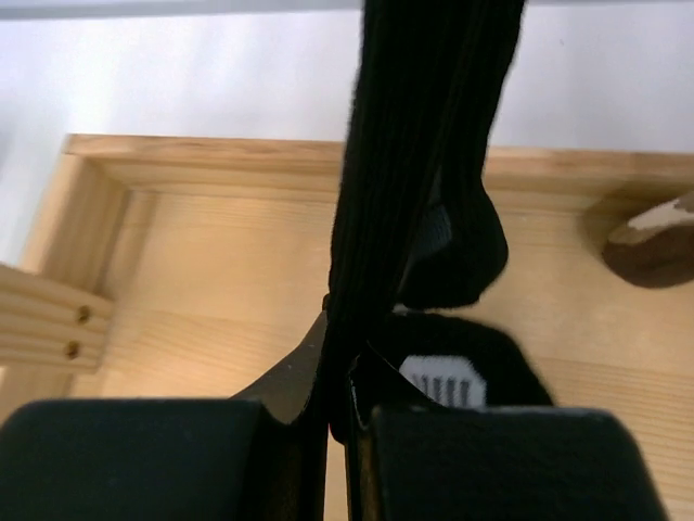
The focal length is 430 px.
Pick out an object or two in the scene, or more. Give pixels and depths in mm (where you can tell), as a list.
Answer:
- wooden tray (218, 250): 276 mm
- black sock (423, 130)

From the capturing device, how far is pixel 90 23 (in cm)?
37.4

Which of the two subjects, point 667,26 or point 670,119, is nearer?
point 670,119

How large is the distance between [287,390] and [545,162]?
18.5 centimetres

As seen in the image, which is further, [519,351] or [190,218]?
[190,218]

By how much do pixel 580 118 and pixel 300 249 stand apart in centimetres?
20.0

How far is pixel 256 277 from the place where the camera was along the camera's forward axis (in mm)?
266

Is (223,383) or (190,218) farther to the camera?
(190,218)

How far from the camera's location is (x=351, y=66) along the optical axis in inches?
12.39

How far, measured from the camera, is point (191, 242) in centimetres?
28.0

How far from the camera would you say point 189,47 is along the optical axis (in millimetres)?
345

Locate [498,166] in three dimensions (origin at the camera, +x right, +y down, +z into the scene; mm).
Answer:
(77, -50, 215)

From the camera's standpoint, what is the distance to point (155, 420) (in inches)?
1.32

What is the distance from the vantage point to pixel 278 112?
1.019ft

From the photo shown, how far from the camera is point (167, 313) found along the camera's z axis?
267 millimetres

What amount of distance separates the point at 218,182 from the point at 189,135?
0.075 metres

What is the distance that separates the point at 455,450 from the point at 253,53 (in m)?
0.360

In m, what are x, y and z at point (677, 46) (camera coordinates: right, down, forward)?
(0.219, -0.145, 0.280)
